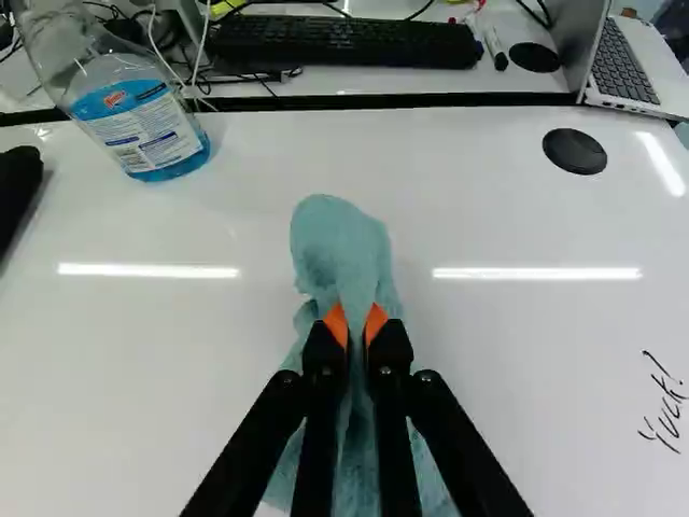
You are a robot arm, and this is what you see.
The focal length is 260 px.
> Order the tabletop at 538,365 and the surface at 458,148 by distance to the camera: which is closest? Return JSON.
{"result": "tabletop at 538,365"}
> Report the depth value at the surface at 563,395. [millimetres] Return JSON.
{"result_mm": 235}
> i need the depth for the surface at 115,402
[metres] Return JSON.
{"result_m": 0.23}
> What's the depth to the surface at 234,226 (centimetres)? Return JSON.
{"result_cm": 31}
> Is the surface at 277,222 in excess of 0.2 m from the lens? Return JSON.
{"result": true}
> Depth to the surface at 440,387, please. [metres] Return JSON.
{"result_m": 0.12}
